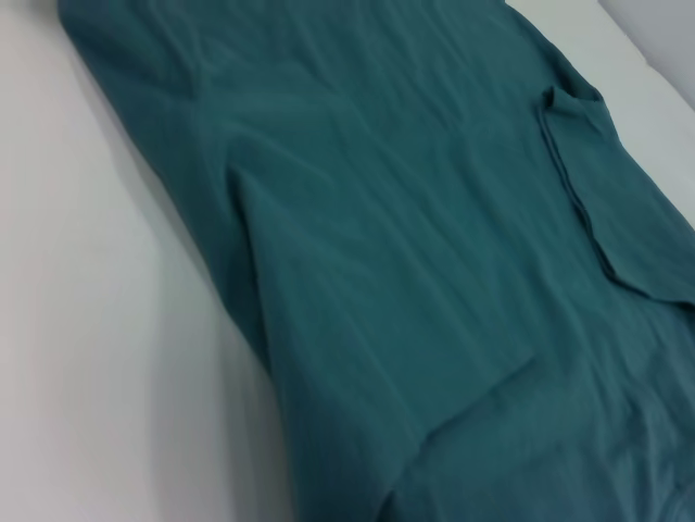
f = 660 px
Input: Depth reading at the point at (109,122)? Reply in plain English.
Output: About 256mm.
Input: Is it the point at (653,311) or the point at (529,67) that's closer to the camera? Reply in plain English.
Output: The closer one is the point at (653,311).
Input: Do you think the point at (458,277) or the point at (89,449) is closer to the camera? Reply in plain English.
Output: The point at (89,449) is in front.
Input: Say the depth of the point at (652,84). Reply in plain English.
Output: The depth is 807mm.
